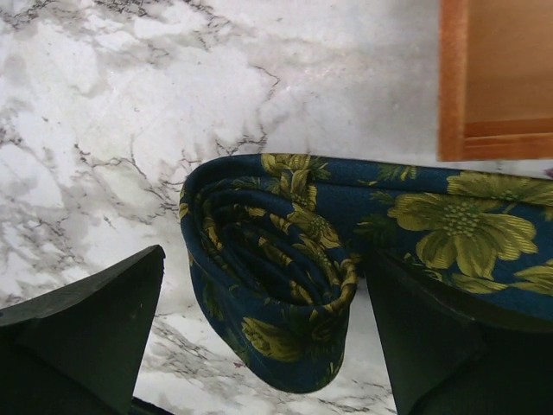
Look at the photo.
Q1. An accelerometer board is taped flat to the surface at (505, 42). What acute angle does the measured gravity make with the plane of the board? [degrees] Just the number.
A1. 90

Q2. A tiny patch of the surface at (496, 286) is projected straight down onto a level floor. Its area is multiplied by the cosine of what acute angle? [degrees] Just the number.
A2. 18

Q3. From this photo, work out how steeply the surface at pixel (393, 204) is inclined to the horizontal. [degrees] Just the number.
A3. 14

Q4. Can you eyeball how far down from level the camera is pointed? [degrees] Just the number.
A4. 59

